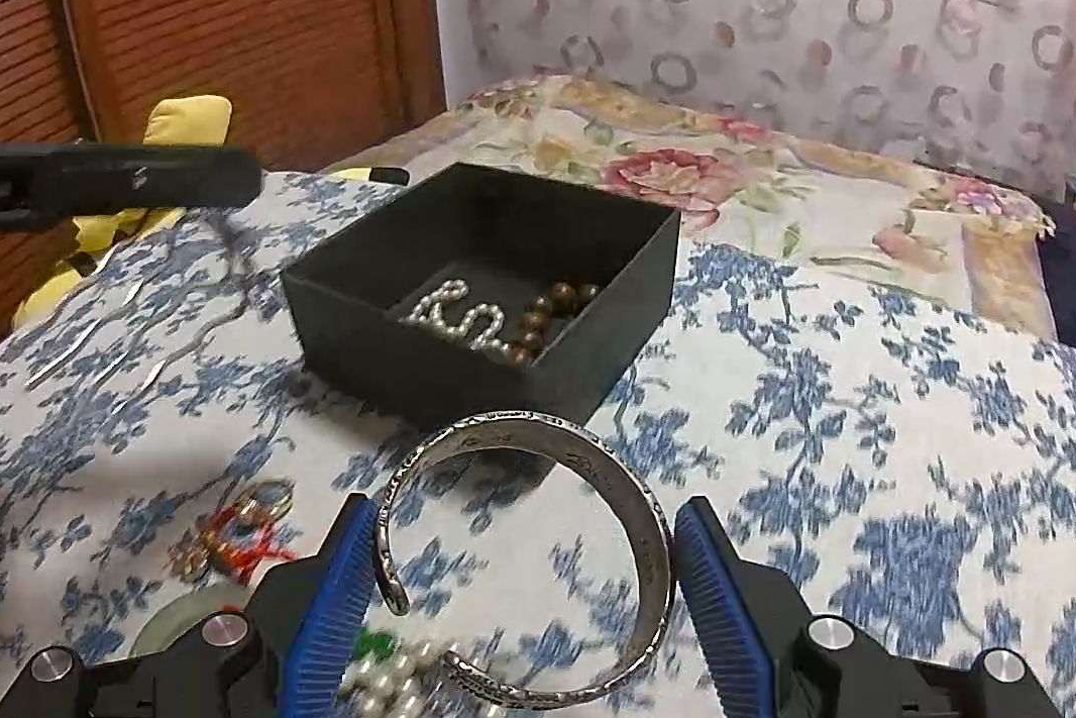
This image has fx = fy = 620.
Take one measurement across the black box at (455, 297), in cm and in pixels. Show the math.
True size ≈ 16.0 cm
Edge pixels: (289, 266), (650, 334)
Size in pixels = √((650 - 289)² + (334 - 266)²) = 367 px
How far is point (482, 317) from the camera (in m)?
0.305
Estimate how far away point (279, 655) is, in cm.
6.5
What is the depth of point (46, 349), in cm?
31.7
